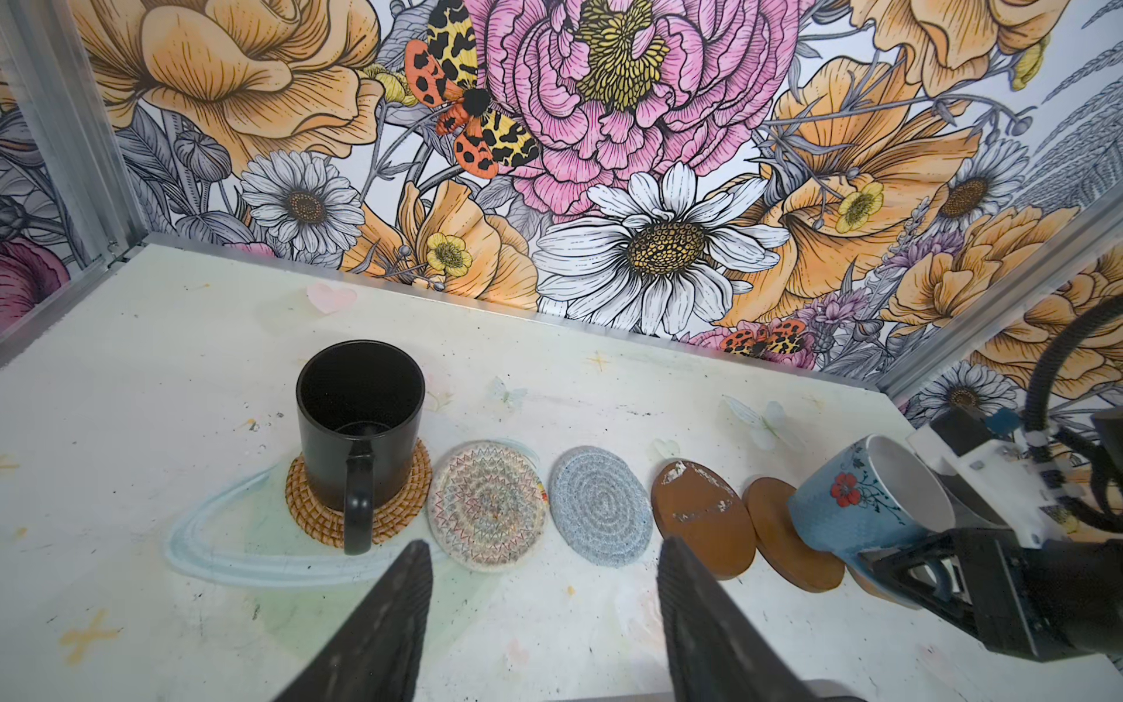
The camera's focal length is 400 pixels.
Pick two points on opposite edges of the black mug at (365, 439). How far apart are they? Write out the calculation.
Physical span ≈ 11.7 cm
Edges: (355, 340), (373, 517)
Span in the image = √((373 − 355)² + (517 − 340)²) = 178 px
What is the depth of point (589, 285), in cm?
56.6
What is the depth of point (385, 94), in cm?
39.9
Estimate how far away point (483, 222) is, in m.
0.49
